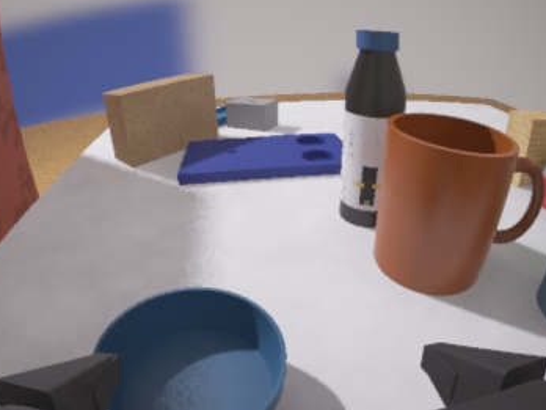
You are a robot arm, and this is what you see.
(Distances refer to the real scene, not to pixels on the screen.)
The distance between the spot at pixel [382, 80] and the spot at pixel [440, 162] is 8 centimetres.
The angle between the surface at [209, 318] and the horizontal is 75 degrees.
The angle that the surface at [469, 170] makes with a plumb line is 0 degrees.
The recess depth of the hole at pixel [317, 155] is 1 centimetre.
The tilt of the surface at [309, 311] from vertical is 90 degrees.
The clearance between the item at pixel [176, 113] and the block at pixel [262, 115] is 4 centimetres.
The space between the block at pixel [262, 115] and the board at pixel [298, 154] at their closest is 5 centimetres.
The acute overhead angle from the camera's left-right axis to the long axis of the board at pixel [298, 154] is 6 degrees.
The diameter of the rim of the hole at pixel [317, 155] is 4 centimetres.
